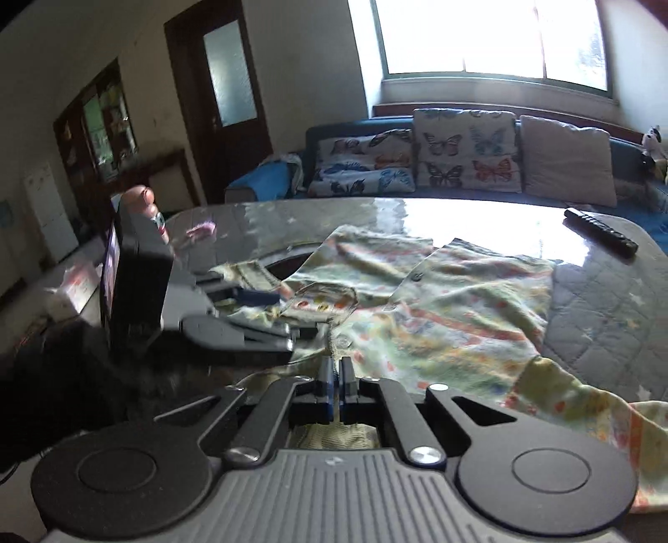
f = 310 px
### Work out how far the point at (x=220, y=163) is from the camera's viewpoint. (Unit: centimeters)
approx. 263.2 centimeters

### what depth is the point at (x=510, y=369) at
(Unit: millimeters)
approx. 221 millimeters

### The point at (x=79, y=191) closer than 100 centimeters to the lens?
no

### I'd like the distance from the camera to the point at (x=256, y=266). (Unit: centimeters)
approx. 45.1 centimeters

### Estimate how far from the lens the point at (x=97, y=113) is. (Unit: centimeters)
approx. 271.5 centimeters

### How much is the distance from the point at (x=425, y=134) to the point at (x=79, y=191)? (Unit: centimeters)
approx. 473.6 centimeters

